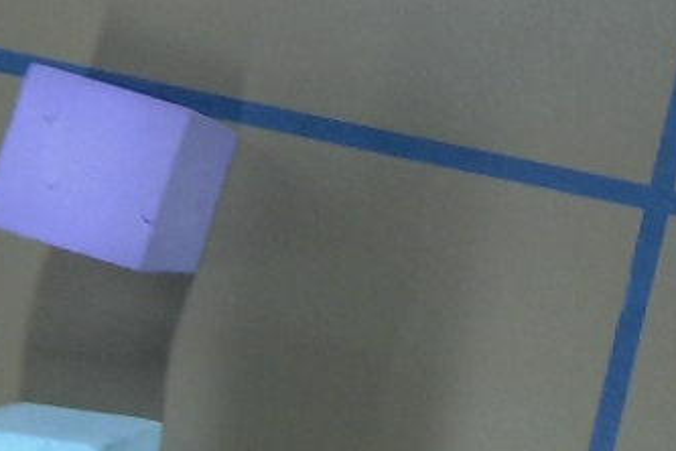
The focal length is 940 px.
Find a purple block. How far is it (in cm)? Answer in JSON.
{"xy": [108, 171], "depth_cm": 30.9}
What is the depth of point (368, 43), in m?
0.373
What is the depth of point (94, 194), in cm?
30.9
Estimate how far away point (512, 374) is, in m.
0.365
